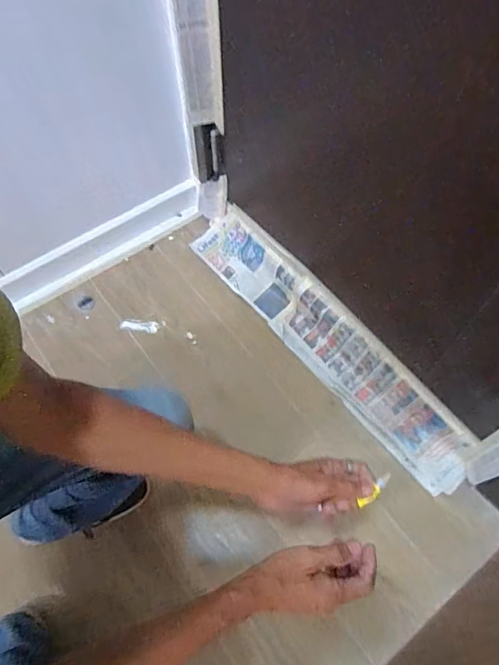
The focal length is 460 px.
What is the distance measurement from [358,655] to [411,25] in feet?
3.757

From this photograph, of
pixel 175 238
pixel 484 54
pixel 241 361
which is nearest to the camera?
pixel 484 54

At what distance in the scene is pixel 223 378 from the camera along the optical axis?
110.7cm

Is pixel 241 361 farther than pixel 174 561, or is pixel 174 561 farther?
pixel 241 361

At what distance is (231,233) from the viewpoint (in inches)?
48.86

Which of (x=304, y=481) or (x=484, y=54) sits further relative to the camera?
(x=484, y=54)

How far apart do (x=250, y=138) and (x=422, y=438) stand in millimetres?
792

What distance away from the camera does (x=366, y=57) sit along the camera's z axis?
0.894 m

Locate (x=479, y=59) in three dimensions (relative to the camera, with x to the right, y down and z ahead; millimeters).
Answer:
(400, -475, 802)

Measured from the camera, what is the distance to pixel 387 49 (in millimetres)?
874

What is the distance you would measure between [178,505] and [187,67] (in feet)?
3.053

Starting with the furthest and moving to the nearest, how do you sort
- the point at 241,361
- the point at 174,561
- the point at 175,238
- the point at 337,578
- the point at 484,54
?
the point at 175,238
the point at 241,361
the point at 174,561
the point at 484,54
the point at 337,578

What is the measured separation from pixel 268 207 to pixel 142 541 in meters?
0.833

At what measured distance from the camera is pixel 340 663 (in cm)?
82.5

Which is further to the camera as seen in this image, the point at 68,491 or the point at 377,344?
the point at 377,344

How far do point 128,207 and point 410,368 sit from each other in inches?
32.99

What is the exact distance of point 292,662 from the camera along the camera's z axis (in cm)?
83.5

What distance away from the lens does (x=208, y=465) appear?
1.709ft

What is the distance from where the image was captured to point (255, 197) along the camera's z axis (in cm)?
118.1

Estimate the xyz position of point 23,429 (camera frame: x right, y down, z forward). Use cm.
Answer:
(-21.7, 9.3, 44.1)

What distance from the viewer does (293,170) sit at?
109.5cm

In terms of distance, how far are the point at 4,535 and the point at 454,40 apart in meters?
1.291

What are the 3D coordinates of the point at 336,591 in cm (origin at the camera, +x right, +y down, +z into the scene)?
(9.0, 26.8, 47.6)
